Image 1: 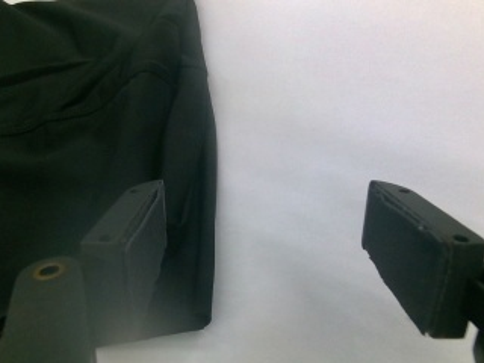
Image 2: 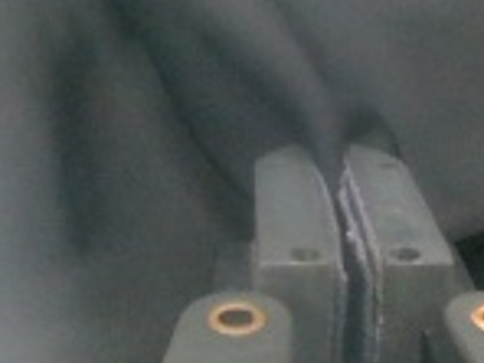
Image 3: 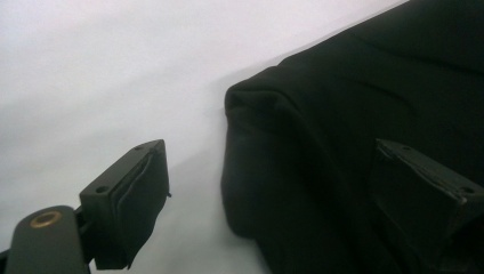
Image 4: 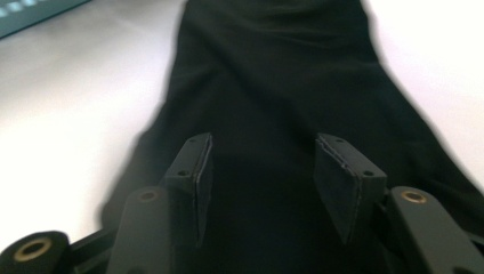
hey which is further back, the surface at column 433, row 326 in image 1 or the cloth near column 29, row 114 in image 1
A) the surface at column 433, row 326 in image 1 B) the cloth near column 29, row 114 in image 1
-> B)
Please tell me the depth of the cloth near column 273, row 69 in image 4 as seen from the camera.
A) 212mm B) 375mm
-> A)
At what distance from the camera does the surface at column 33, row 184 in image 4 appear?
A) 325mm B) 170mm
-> B)
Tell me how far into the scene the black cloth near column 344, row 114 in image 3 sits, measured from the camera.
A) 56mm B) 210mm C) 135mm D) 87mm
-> C)
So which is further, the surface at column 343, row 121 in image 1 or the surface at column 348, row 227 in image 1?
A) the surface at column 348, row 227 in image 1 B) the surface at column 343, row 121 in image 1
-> B)
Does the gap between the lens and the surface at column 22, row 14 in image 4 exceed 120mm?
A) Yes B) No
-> A)
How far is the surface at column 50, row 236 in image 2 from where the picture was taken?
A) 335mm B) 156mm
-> B)
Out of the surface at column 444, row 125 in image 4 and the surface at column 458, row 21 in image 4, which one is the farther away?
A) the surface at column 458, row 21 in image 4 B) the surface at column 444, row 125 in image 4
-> A)
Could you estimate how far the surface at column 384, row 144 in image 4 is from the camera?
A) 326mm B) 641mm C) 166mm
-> C)
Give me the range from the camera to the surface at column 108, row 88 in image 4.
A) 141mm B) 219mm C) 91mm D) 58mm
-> B)
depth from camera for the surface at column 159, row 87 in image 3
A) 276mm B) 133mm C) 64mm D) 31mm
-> B)
